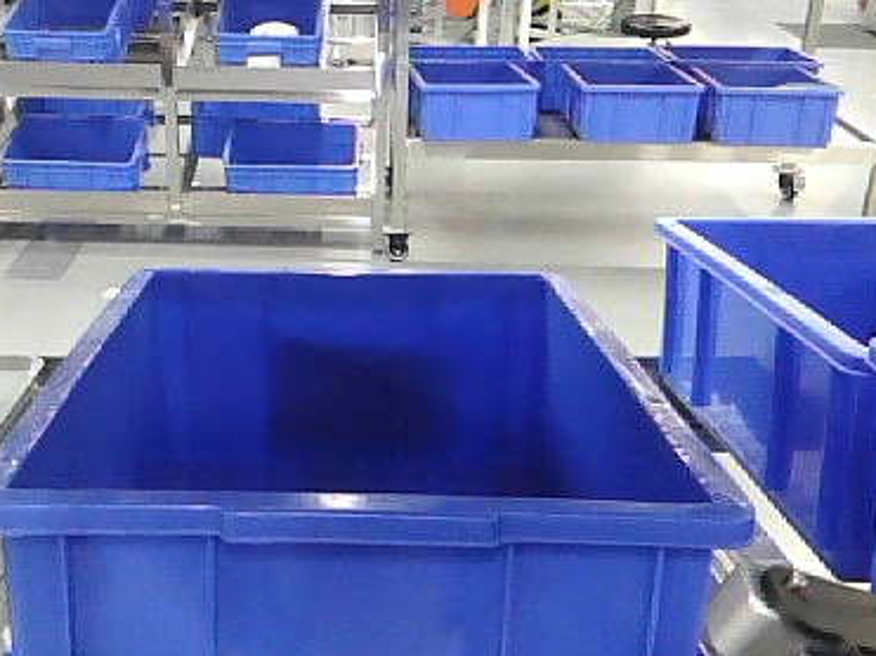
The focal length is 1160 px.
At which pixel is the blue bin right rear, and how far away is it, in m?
(768, 343), 0.940 m
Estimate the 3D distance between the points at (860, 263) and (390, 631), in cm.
86.2
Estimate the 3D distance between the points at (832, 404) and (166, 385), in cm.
51.8
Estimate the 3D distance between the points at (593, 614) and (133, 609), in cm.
21.5
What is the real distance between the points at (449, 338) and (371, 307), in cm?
6.9
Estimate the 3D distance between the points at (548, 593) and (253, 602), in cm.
13.7
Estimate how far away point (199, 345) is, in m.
0.969
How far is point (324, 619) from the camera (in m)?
0.546
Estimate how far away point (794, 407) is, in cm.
88.4
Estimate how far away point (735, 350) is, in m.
1.002
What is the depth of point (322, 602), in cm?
54.3
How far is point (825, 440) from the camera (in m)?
0.815
